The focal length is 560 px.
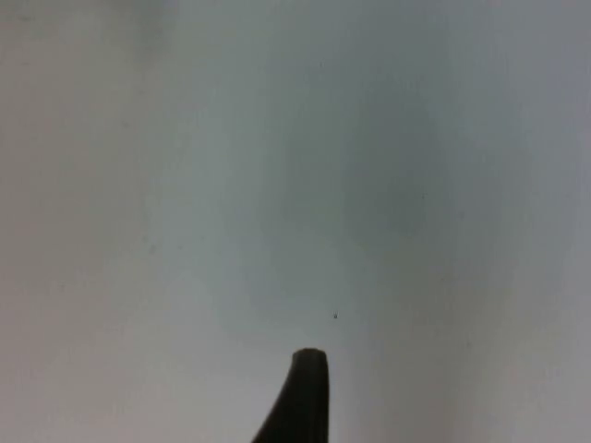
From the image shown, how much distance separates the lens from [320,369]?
110mm

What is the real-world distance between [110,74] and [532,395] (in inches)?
12.03

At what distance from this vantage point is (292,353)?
31.4 cm

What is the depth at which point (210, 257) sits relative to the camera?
325mm

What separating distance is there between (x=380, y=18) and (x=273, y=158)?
0.108m

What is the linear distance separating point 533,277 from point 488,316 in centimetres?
3.4

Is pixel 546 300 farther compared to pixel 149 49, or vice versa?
pixel 149 49

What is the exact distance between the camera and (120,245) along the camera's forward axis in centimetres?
32.8

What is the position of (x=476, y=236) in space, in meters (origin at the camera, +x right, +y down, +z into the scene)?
(0.103, -0.001, 0.320)

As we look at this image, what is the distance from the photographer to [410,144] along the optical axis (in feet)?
1.085

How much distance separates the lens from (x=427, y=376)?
1.014 feet

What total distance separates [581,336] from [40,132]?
0.332 meters

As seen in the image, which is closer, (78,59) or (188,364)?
(188,364)

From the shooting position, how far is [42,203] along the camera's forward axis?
1.096 feet

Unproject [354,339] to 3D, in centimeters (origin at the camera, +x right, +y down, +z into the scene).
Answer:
(3.3, 5.7, 31.4)

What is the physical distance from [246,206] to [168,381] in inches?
4.25

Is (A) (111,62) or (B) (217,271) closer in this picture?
(B) (217,271)

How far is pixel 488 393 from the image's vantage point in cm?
30.6

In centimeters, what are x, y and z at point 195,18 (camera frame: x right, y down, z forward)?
(-6.1, -13.5, 35.0)

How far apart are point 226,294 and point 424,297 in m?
0.111

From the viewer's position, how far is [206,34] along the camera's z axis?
1.141ft
